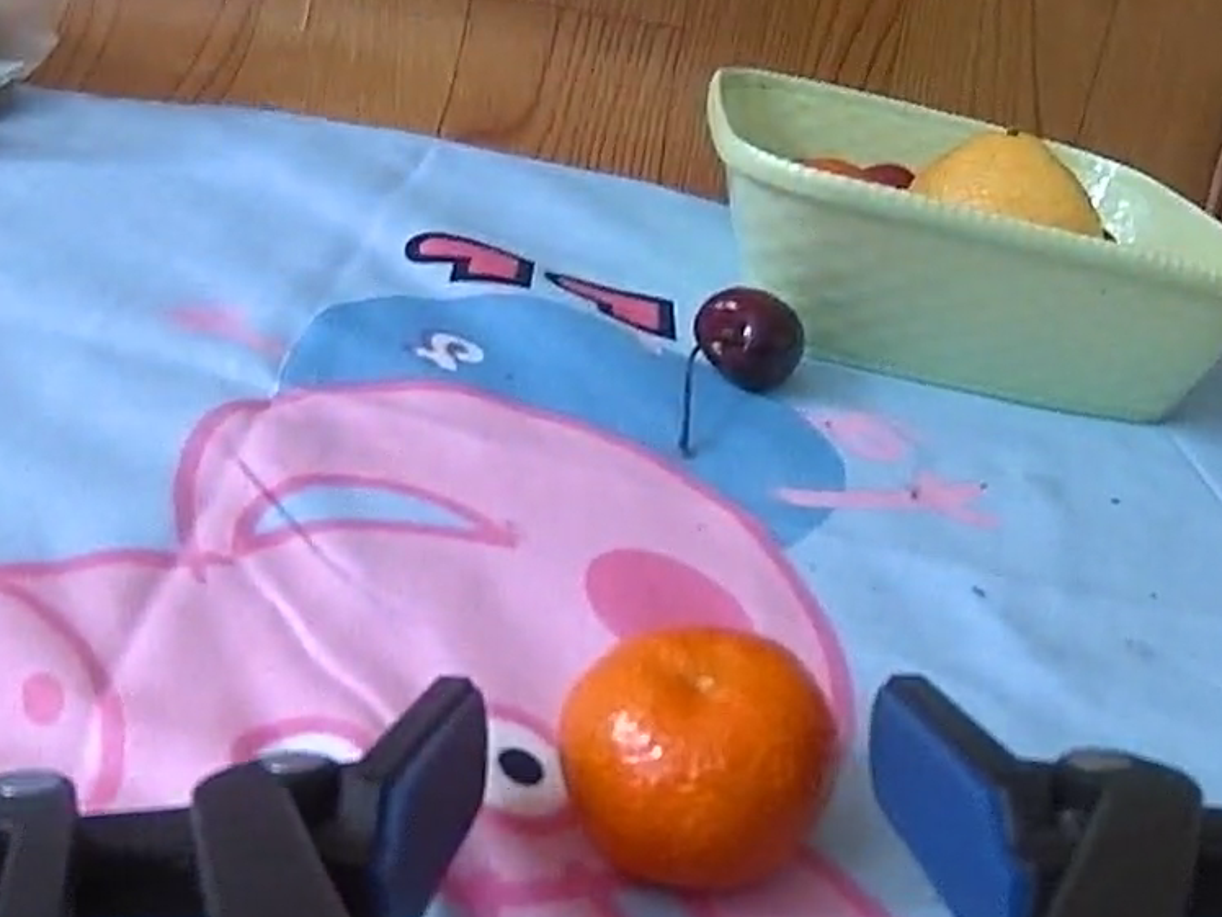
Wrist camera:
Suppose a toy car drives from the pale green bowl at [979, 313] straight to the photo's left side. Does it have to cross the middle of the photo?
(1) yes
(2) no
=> 1
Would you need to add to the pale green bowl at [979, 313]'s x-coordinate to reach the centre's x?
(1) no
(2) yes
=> 1
